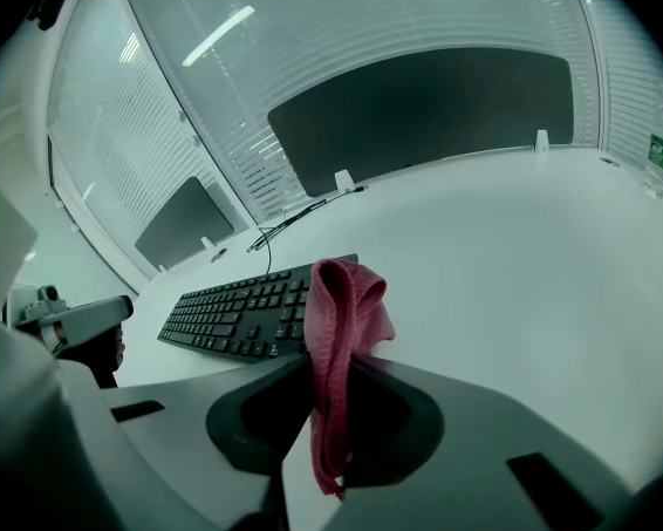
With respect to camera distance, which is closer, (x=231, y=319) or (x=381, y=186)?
(x=231, y=319)

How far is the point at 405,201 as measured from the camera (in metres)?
0.288

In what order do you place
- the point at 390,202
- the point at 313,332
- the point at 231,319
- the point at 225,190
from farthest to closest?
1. the point at 225,190
2. the point at 390,202
3. the point at 231,319
4. the point at 313,332

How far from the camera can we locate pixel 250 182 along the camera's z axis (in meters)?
0.483

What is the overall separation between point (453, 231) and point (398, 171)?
26.5 centimetres

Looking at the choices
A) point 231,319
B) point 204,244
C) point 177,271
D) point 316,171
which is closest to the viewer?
point 231,319

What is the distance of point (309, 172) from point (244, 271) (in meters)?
0.284

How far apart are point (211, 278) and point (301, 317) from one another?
37.6cm

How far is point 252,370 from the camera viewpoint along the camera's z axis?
0.233 ft

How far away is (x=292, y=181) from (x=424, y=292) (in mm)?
454

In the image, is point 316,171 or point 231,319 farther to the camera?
point 316,171

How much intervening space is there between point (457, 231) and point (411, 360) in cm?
16.3

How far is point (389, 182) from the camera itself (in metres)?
0.379

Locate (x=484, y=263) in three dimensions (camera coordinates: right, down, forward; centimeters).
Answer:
(15.2, -0.3, 14.5)

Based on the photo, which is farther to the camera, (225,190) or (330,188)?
(225,190)

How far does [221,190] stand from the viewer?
0.513 metres

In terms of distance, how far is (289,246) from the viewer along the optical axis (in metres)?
0.339

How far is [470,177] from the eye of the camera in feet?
0.868

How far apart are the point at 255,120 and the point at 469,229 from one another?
1.731 ft

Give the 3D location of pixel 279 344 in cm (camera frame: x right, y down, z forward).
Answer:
(-4.9, 7.5, 15.6)

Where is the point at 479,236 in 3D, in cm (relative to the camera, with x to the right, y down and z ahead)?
(17.1, -3.4, 16.9)

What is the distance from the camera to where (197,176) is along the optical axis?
48.5cm

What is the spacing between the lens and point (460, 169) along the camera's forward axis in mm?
300
